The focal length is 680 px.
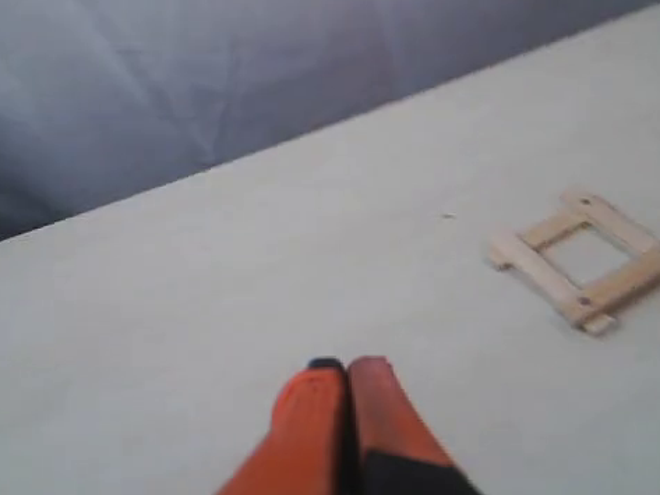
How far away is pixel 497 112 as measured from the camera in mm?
665

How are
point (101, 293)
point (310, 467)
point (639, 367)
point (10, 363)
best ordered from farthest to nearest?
point (101, 293)
point (10, 363)
point (639, 367)
point (310, 467)

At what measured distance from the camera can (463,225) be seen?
0.549 m

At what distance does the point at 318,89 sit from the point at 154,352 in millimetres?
425

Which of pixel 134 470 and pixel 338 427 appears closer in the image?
pixel 338 427

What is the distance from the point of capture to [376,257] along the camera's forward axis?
0.539 metres

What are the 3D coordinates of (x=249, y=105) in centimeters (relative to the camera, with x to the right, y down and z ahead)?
(-9.5, -16.7, 80.0)

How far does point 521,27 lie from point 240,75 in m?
0.357

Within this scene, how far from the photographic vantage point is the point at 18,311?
565 millimetres

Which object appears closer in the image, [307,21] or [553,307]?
[553,307]

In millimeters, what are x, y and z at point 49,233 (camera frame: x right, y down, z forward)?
(-258, -13, 642)

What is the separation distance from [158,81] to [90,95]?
0.074m

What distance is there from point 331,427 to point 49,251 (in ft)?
1.914

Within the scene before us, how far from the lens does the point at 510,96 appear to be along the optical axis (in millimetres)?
683

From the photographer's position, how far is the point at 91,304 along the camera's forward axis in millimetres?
556

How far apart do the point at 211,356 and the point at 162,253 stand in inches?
5.33

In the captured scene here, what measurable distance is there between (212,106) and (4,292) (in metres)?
0.315

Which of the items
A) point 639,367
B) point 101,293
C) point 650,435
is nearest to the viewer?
point 650,435

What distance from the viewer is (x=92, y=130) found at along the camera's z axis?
77.6cm

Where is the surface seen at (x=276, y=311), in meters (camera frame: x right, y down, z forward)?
(-0.039, 0.048, 0.513)

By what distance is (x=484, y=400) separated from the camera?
424 mm

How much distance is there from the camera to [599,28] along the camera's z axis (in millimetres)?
755

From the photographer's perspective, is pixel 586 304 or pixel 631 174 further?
pixel 631 174
